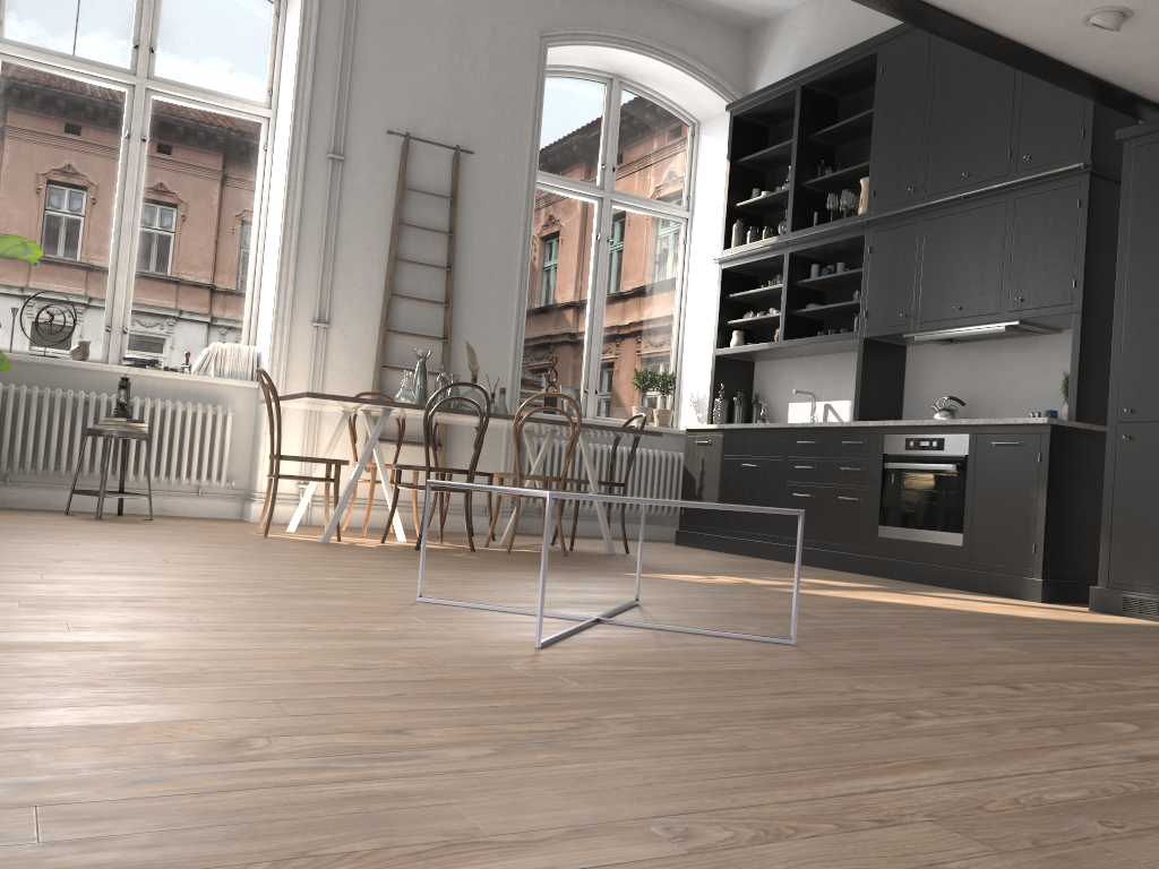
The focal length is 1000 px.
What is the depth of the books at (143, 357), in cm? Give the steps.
Endpoints: (124, 356), (161, 359)
Actual span ~ 24.8 cm
Span in pixels = sqrt((161 - 124)**2 + (359 - 356)**2) = 37 px
Distance = focal length * actual span / span in pixels = 1000 * 24.8 / 37 = 670.3 cm
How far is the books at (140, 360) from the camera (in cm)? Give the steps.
Endpoints: (122, 358), (162, 362)
Actual span ~ 26.4 cm
Span in pixels = sqrt((162 - 122)**2 + (362 - 358)**2) = 40 px
Distance = focal length * actual span / span in pixels = 1000 * 26.4 / 40 = 660.0 cm
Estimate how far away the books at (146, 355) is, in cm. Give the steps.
Endpoints: (124, 354), (163, 358)
Actual span ~ 25.8 cm
Span in pixels = sqrt((163 - 124)**2 + (358 - 354)**2) = 39 px
Distance = focal length * actual span / span in pixels = 1000 * 25.8 / 39 = 661.5 cm
